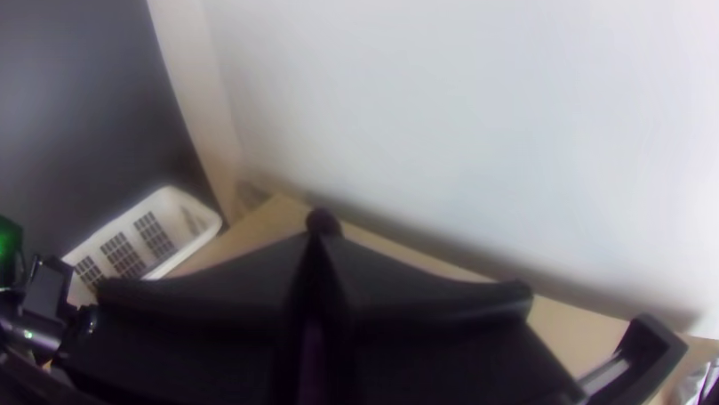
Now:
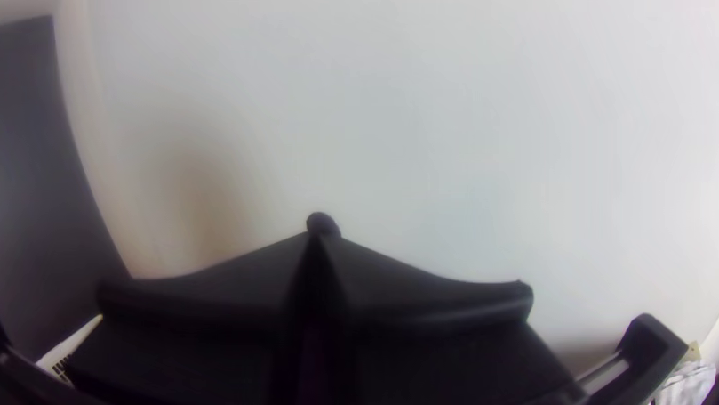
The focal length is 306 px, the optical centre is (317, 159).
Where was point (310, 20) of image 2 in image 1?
out of view
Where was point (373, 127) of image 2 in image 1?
out of view
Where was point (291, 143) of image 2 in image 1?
out of view
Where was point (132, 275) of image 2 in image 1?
[200, 152]
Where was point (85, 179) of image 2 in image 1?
[159, 52]
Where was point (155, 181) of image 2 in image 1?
[251, 37]
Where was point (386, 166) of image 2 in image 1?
[543, 29]
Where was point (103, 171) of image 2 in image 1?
[183, 38]
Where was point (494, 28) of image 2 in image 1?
out of view
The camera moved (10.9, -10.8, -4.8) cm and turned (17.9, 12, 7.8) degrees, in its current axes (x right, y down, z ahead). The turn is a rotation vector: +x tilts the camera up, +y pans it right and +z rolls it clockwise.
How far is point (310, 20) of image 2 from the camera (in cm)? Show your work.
In image 1: out of view, so can't triangulate
Depth ≈ 42.3 cm
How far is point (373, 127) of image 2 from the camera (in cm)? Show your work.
In image 1: out of view, so can't triangulate
Depth ≈ 43.3 cm
